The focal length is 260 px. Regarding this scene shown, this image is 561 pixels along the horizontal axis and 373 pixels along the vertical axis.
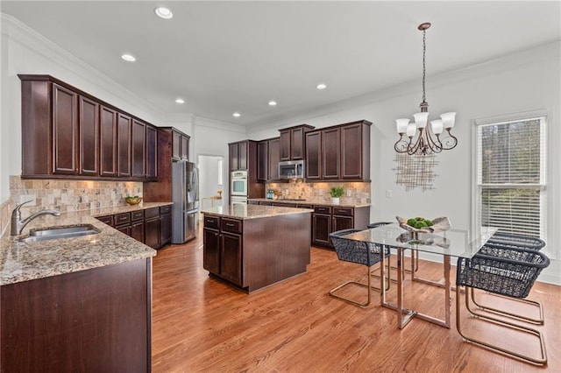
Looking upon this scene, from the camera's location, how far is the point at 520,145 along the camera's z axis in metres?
3.54

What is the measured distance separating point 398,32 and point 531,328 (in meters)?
3.22

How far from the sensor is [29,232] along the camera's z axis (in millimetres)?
2158

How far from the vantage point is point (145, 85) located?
4625 mm

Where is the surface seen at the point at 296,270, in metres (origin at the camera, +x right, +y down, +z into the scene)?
(0.22, 1.15, 3.52)

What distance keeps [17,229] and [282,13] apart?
301 cm

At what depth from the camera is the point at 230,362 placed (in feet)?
6.09

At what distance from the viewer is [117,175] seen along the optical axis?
4008 millimetres

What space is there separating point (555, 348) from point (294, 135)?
5.06 metres

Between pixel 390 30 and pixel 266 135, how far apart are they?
15.8ft

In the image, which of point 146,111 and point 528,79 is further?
point 146,111

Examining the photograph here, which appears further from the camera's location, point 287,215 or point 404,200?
point 404,200

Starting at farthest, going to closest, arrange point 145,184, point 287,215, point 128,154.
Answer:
1. point 145,184
2. point 128,154
3. point 287,215

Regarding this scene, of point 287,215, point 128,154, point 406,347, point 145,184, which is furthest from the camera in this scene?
point 145,184

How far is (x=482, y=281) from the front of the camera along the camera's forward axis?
205 centimetres

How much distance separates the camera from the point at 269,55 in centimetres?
356

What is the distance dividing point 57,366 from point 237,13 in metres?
3.05

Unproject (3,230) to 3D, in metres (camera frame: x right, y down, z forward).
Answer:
(-2.19, 0.35, 2.04)

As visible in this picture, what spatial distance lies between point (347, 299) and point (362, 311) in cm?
25

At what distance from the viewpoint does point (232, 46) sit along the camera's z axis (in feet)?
10.9

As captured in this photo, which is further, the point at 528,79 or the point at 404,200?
the point at 404,200

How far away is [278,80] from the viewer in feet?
14.6

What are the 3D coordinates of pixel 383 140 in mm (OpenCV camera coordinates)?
(1953, -872, 4895)
